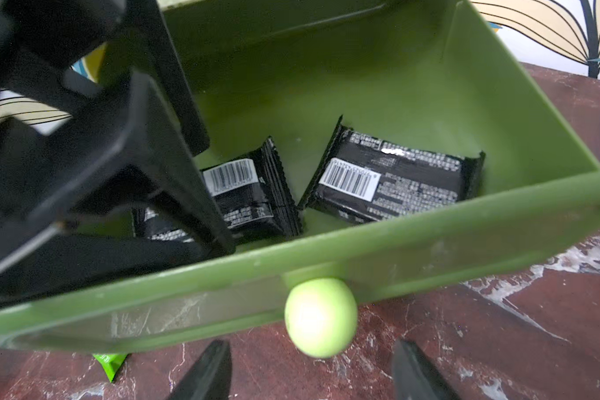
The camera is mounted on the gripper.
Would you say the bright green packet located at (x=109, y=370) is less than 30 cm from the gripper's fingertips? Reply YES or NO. YES
